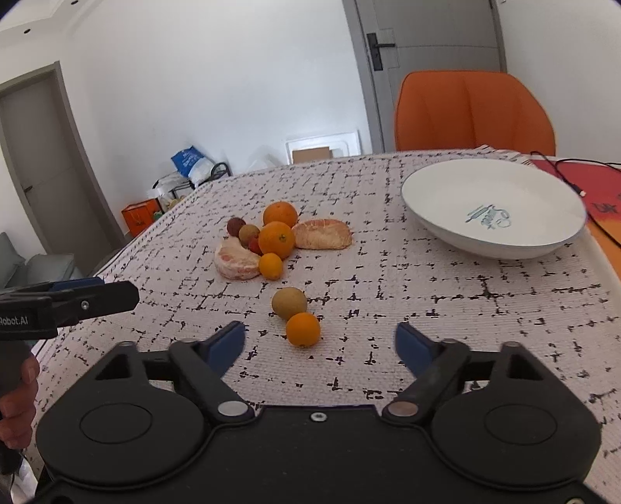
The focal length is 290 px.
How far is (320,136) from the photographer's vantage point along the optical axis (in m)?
1.688

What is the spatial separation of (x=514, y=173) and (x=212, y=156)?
79.48 inches

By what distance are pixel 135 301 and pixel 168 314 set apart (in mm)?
124

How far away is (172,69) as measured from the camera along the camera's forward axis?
1.548 metres

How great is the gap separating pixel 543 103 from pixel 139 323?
1561 mm

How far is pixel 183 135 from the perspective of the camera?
185.9cm

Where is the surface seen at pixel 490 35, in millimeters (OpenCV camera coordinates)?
(963, -1246, 1046)

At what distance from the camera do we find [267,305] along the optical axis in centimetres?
24.7

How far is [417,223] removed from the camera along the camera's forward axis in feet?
0.984

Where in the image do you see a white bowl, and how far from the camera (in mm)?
(493, 206), 288 mm

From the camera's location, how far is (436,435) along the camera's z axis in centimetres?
4.6

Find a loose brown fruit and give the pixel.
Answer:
(289,303)

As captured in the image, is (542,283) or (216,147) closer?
(542,283)

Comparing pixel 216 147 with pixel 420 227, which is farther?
pixel 216 147

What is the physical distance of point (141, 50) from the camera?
1452mm

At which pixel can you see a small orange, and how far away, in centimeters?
(303,330), 19.4 centimeters

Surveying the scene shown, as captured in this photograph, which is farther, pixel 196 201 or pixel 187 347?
pixel 196 201

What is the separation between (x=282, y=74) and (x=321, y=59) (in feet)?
0.850

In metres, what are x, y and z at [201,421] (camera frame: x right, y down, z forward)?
(-0.024, 0.034, 0.049)

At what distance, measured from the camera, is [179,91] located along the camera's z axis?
1.646 metres
